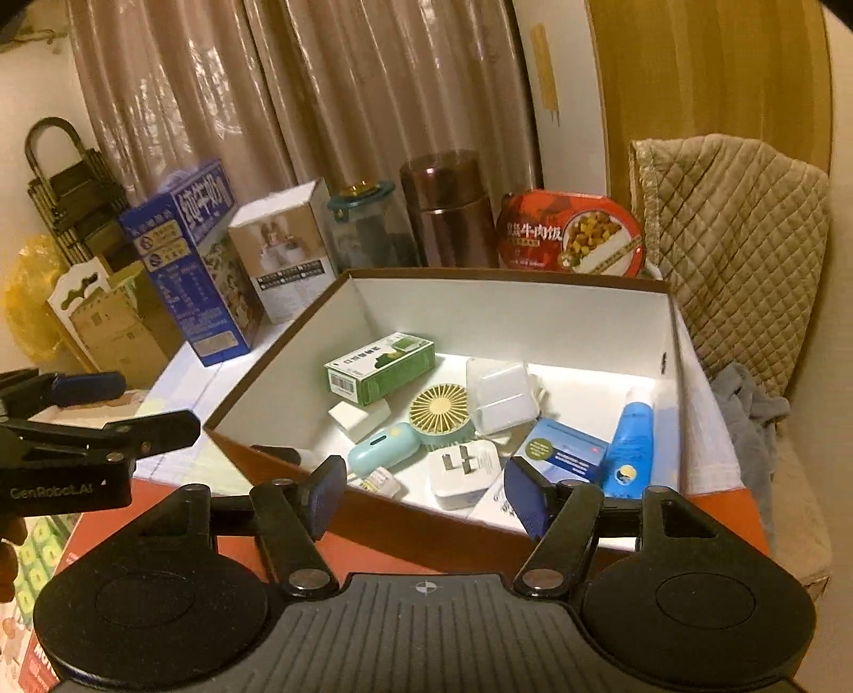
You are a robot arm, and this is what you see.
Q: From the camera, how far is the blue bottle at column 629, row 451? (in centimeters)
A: Roughly 29.7 cm
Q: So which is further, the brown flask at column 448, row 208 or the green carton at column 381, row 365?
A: The brown flask
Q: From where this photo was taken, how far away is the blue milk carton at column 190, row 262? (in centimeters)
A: Roughly 46.1 cm
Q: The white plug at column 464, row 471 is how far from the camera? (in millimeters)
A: Roughly 315 mm
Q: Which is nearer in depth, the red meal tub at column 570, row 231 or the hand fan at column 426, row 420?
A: The hand fan
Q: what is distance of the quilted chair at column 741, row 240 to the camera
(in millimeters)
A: Roughly 462 mm
